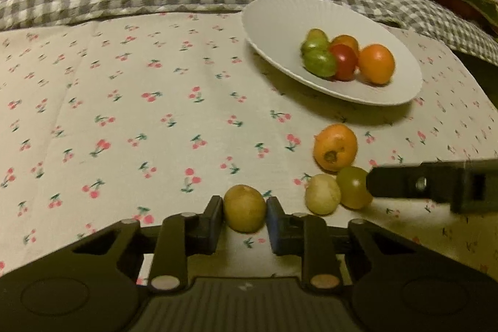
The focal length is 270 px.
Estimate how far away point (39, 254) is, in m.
0.13
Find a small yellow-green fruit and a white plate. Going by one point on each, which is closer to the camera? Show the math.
Small yellow-green fruit: at (244, 213), depth ~ 14.5 cm
White plate: at (274, 14), depth ~ 30.7 cm
Compare the depths: 14.5 < 30.7
Closer: small yellow-green fruit
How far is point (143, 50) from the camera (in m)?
0.28
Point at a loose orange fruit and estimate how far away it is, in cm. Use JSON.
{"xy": [335, 147], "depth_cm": 19.0}
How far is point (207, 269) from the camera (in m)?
0.15
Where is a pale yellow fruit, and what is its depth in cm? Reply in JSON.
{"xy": [322, 194], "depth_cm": 17.0}
